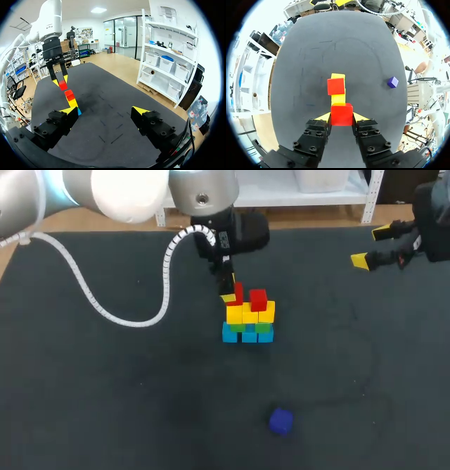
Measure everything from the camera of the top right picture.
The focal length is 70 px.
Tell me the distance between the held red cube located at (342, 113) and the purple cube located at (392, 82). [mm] Around 225 millimeters
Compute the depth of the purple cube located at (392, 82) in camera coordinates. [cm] Around 21.8 centimeters
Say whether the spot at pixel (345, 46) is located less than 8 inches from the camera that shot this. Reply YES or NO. NO
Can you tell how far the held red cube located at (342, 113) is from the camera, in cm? Around 9.9 centimeters
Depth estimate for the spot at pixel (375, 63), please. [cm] Around 26.2 centimeters
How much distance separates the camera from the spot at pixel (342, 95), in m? Around 0.157 meters
